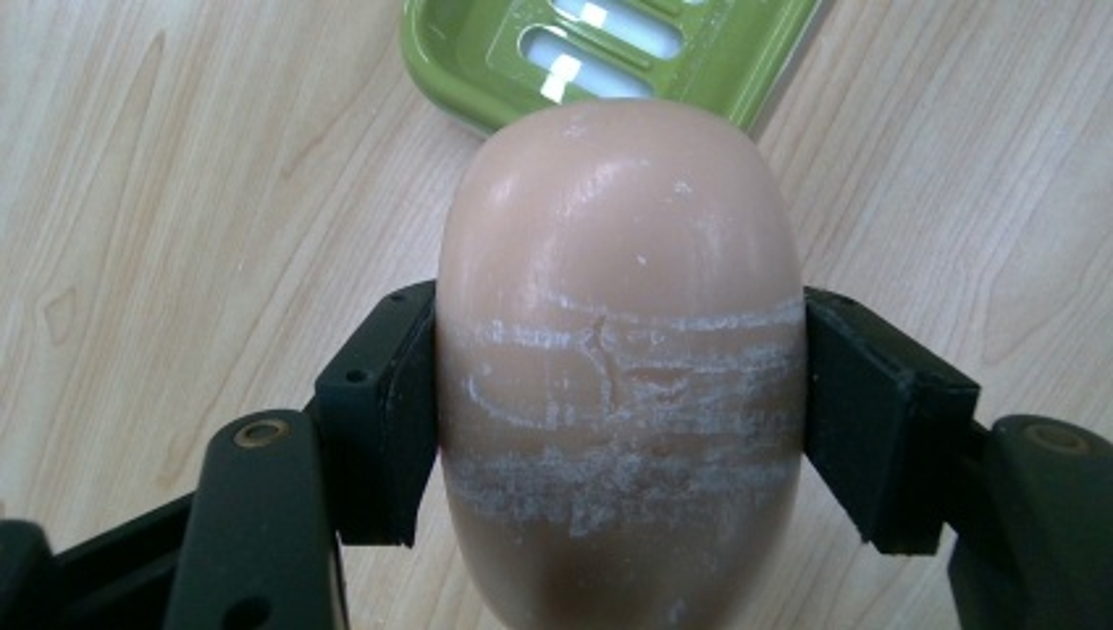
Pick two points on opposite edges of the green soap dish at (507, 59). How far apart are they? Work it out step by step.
Physical size ≈ 9.7 cm
Edges: (408, 66), (791, 66)
Apparent size = 791 - 408 = 383 px
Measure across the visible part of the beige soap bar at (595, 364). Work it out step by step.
Physical size ≈ 4.9 cm
Edges: (439, 364), (804, 364)
Apparent size = 804 - 439 = 365 px
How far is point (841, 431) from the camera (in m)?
0.074
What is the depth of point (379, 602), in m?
0.193
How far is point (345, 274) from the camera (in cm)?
18.5
